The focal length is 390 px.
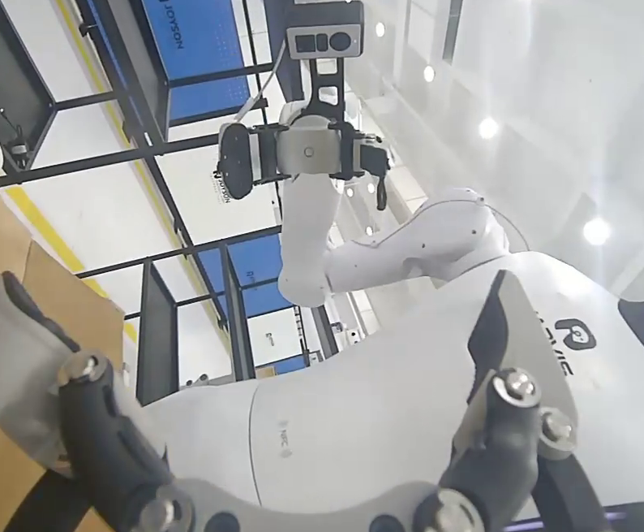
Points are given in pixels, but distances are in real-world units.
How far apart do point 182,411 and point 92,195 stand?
7.291ft

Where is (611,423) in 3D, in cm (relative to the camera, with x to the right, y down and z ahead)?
(23.5, 12.7, 31.4)

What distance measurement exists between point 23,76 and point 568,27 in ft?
15.179

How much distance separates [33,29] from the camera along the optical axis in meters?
1.966

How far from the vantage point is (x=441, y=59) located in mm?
5121

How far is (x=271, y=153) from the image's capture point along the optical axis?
339mm

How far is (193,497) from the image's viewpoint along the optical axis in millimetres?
62

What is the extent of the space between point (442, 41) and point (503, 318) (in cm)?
588.7

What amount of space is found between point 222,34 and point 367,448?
3.000 meters

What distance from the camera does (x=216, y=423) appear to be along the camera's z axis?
448 millimetres

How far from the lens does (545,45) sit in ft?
13.093

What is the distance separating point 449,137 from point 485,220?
533.7cm

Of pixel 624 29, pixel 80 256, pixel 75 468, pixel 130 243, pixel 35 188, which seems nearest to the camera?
pixel 75 468

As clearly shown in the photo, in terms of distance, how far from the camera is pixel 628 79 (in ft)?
11.528

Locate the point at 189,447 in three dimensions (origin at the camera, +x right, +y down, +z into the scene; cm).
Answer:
(-15.0, 20.4, 43.1)

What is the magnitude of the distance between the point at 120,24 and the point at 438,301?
0.774m

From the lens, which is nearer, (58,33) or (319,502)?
(319,502)

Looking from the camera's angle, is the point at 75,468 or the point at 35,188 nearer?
the point at 75,468

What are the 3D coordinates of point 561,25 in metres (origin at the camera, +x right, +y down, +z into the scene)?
(2.394, -2.390, 3.770)

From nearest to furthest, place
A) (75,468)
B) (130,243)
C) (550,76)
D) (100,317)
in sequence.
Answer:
1. (75,468)
2. (100,317)
3. (130,243)
4. (550,76)

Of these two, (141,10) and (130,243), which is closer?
(141,10)

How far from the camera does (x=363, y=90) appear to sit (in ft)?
19.979

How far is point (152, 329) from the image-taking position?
150.0 centimetres
